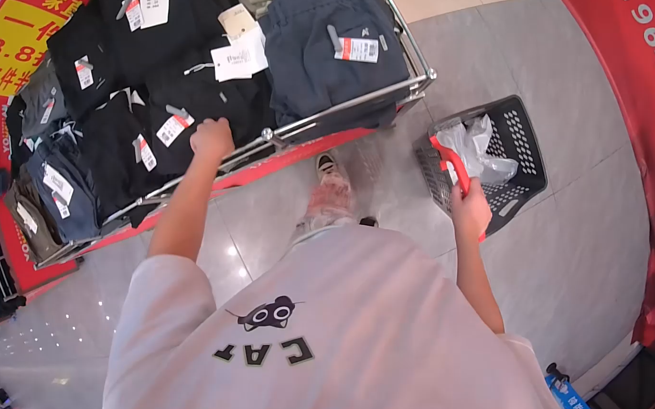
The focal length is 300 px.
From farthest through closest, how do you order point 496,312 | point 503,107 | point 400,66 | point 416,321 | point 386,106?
point 503,107
point 386,106
point 400,66
point 496,312
point 416,321

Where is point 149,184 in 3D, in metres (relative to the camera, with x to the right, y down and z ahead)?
(-0.435, -0.048, 0.623)

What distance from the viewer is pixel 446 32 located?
1.323 m

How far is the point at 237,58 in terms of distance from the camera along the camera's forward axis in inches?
22.60

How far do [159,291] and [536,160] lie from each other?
1.195 metres

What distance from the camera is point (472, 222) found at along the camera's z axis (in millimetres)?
550

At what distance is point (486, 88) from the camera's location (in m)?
1.334

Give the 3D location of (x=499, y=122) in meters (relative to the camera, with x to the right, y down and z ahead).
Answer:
(0.731, -0.346, 1.062)

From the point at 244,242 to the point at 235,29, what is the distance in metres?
1.096

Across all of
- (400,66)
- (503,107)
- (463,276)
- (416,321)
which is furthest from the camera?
(503,107)

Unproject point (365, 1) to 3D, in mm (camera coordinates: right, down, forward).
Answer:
(77, -409, 487)

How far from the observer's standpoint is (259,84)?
59.6 cm

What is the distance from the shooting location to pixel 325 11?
49.5 cm

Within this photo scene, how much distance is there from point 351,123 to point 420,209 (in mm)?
871

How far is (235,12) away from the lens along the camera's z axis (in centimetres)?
55.4

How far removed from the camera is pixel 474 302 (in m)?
0.439

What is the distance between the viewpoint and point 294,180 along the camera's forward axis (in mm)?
1453

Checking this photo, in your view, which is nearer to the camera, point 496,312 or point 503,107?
point 496,312

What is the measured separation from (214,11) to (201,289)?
0.567 m

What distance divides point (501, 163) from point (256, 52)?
1042 millimetres

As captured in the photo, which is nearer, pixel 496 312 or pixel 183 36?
pixel 496 312

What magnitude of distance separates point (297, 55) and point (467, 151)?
920 mm

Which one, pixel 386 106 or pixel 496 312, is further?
pixel 386 106
